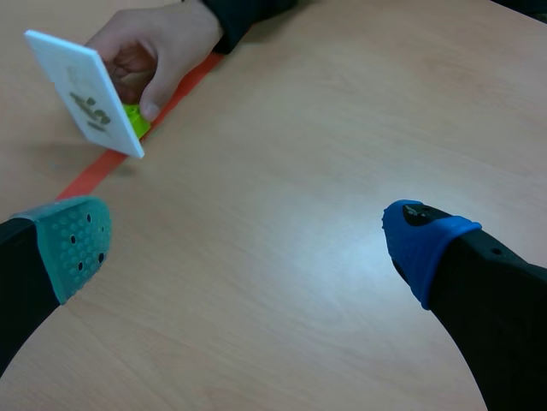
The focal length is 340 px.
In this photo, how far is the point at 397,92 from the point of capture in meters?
0.390

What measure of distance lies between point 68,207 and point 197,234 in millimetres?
201

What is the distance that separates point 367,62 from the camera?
40.7 cm

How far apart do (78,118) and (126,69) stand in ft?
0.242

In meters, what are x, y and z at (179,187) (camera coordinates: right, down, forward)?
(-0.091, -0.015, 0.306)

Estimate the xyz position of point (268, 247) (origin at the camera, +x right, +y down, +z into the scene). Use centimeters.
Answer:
(-0.9, 3.8, 29.1)

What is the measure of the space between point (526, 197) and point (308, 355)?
0.281 m

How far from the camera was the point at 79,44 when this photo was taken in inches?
14.42

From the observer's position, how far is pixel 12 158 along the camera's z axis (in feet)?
0.982

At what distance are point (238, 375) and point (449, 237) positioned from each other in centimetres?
21.5

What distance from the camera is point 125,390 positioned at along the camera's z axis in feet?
0.766

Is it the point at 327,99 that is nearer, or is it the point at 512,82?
the point at 327,99

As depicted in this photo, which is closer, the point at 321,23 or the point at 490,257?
the point at 490,257

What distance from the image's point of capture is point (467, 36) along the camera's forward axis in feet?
1.479

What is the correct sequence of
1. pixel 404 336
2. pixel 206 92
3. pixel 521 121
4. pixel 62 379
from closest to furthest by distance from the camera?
1. pixel 62 379
2. pixel 404 336
3. pixel 206 92
4. pixel 521 121

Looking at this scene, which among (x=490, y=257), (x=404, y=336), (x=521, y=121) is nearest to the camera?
(x=490, y=257)

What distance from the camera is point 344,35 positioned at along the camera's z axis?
0.423 metres

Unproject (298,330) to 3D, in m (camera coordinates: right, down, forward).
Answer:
(0.016, 0.100, 0.264)

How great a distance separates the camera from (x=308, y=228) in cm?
30.4

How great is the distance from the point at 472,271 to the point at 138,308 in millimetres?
247

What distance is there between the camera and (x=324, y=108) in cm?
36.7

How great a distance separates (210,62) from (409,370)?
36.3 centimetres

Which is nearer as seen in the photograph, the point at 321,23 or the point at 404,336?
the point at 404,336
